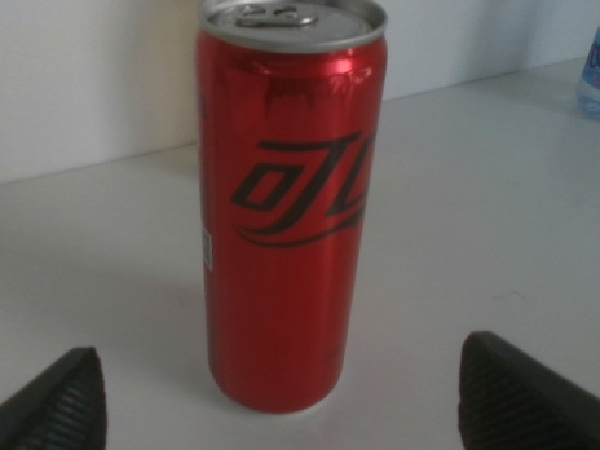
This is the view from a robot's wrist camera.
- fingertips → the can: 7.0 centimetres
